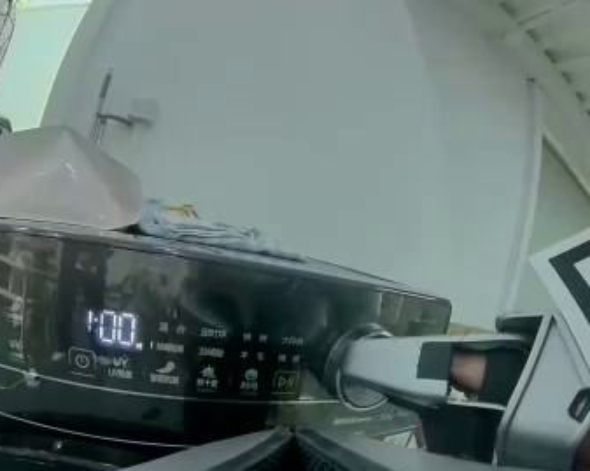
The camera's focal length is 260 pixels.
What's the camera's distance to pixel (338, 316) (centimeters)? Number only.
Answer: 17.7
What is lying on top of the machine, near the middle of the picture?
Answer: It is a light blue-grey cloth.
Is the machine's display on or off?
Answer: The display is on, with its digits lit up.
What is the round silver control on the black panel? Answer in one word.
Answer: Knob
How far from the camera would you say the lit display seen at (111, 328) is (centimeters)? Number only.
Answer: 13.0
